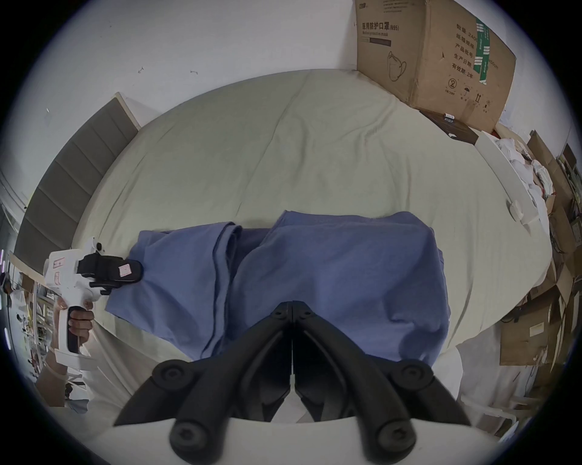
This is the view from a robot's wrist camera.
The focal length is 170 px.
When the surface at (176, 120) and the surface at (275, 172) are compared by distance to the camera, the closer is the surface at (275, 172).
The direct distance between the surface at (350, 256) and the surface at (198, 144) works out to 42 cm.
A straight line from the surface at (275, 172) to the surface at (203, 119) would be 43 cm long.
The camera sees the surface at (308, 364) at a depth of 7 cm.
